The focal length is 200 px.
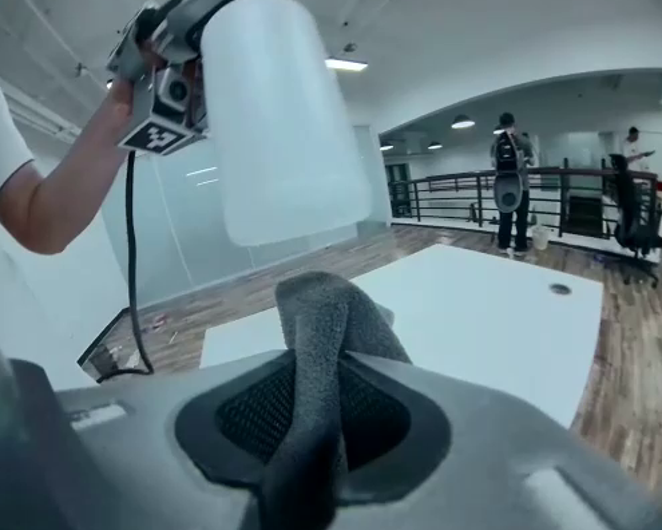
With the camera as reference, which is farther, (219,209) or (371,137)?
(371,137)

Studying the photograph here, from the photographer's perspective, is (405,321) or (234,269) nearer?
(405,321)

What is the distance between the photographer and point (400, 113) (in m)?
3.219

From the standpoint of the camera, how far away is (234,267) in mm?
3188

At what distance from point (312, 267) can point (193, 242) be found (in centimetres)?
195.7

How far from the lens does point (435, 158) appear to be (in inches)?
225.40

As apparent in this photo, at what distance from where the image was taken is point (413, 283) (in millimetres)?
568

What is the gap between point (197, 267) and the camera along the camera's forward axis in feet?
9.514

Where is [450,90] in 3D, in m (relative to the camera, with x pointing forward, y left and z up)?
(2.274, -1.938, 2.694)

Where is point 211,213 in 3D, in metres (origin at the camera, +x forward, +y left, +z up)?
(2.824, 1.888, 0.800)

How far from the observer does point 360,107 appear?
138.96 inches

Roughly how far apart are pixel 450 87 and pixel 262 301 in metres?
4.159

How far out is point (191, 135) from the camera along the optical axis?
0.145m

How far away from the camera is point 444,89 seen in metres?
2.323

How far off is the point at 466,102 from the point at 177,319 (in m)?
5.146

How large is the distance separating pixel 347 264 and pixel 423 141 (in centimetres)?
526.4
